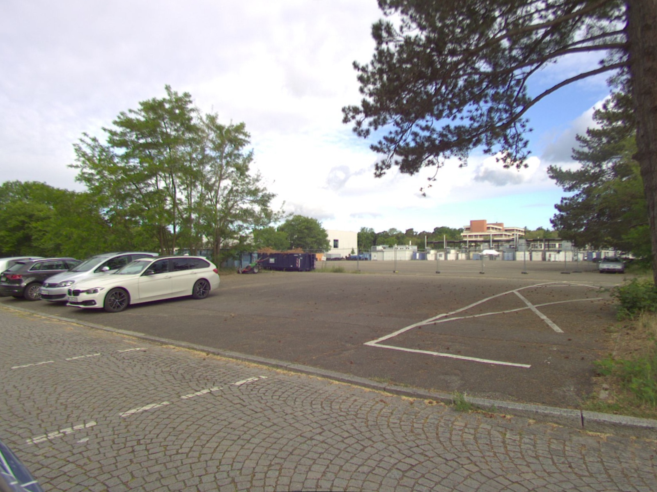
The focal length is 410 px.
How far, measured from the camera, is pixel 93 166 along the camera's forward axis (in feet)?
60.8

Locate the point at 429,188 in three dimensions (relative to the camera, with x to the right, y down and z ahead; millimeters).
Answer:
(3027, -1682, 12418)

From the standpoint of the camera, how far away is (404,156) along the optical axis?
40.6 ft

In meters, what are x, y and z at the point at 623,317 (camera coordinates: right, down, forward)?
(5.88, 1.39, 8.29)

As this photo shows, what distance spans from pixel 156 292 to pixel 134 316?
5.22 ft

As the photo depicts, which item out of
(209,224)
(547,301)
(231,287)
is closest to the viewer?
(547,301)

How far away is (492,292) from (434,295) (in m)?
2.30

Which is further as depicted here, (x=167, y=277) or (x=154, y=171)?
(x=154, y=171)

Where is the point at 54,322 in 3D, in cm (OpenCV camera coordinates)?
(-701, 189, 1033)

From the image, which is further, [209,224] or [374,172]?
[209,224]

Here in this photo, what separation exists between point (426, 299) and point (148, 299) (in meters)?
8.16

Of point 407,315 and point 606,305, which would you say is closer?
point 407,315

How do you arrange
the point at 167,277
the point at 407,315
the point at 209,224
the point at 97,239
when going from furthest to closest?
the point at 209,224, the point at 97,239, the point at 167,277, the point at 407,315

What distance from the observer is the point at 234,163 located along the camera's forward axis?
88.5 feet

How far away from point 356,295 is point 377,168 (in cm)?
418

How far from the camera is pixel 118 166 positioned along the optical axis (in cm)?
2041

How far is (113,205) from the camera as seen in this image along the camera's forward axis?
812 inches

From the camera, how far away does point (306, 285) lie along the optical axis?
700 inches

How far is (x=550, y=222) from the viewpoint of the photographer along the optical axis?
1677 inches

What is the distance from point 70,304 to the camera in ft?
35.9

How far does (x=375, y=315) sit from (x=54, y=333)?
695cm

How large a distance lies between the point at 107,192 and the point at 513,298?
66.8 ft

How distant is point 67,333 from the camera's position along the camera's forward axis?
844 centimetres
